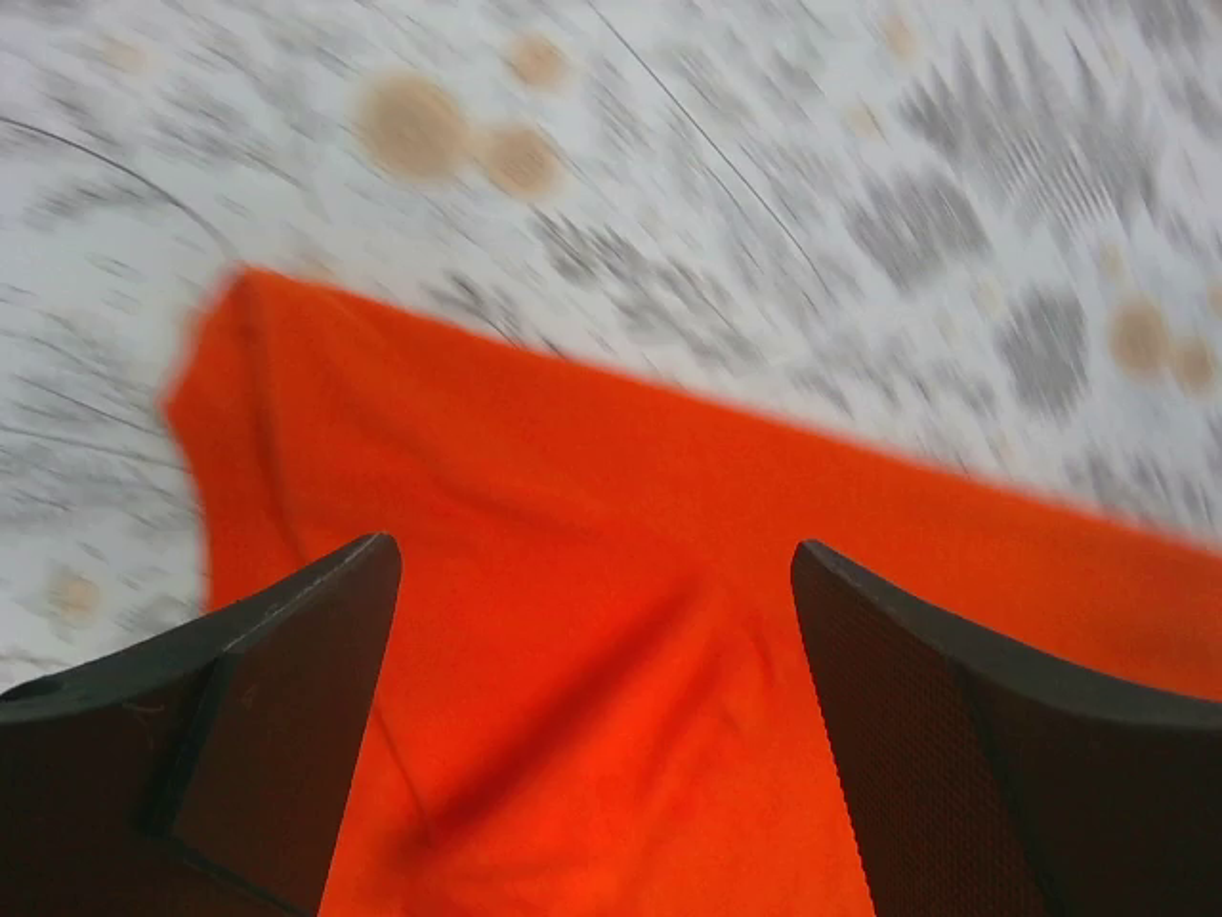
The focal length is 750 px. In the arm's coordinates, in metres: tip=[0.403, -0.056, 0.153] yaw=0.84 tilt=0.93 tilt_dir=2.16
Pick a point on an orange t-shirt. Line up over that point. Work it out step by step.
Orange t-shirt: pixel (632, 631)
Where the gripper would land: (480, 520)
Offset right in the image ≈ 0.060 m
Offset up in the image ≈ -0.043 m
Image right, in the arm's axes = (cos(yaw), sin(yaw)) = (cos(0.84), sin(0.84)) = (0.667, 0.745)
Image up, in the arm's axes = (-sin(yaw), cos(yaw)) = (-0.745, 0.667)
Move = offset right × image right + offset up × image up = 0.060 × (0.667, 0.745) + (-0.043) × (-0.745, 0.667) = (0.072, 0.016) m
Target = tip + move = (0.403, -0.056) + (0.072, 0.016) = (0.475, -0.040) m
Distance to move = √(0.072² + 0.016²) = 0.074 m
Already lined up (within 0.02 m)? 0.074 ≥ 0.02, so no
